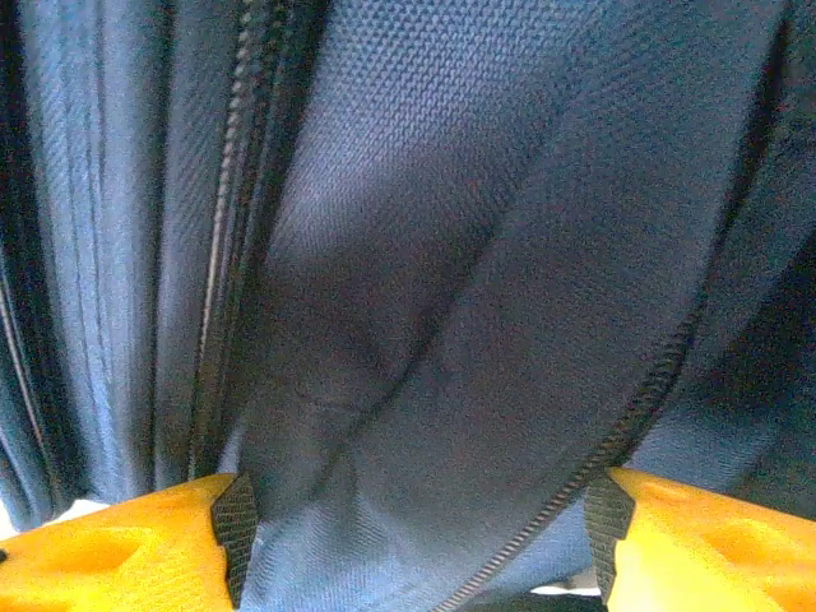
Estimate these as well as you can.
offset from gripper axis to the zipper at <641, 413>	1.5 inches right / 0.8 inches up.
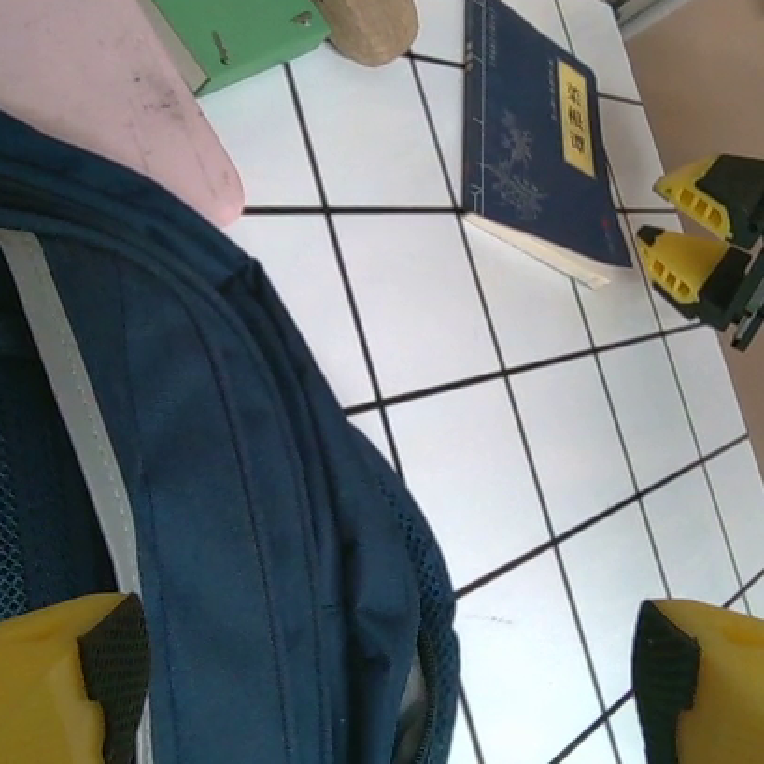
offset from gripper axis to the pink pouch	5.1 inches left / 2.8 inches up.
